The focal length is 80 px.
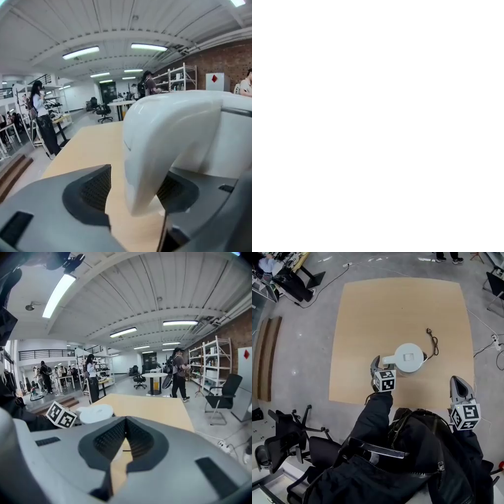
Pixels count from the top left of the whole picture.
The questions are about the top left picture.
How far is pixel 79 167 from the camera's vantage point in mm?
317

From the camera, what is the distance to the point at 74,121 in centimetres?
412.3

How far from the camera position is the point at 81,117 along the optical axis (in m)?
4.579

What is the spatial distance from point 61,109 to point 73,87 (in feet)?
8.400

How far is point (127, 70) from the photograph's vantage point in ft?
15.004

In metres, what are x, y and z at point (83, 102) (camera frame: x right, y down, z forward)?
(-3.106, -1.725, 5.434)

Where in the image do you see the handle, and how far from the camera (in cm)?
(173, 129), 4.6 cm

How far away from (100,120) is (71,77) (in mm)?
3633

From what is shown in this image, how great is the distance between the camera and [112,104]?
2.506 meters

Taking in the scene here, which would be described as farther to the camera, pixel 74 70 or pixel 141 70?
pixel 141 70

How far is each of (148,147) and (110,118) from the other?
3.494 m

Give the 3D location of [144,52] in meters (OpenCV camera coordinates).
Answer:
(0.770, -3.317, 2.891)

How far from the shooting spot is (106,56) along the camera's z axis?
9.846ft

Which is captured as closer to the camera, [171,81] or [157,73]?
[171,81]

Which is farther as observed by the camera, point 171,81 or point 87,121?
point 87,121

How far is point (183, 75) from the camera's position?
7.552 ft

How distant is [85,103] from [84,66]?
2606 mm

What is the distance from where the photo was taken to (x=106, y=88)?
5190 millimetres
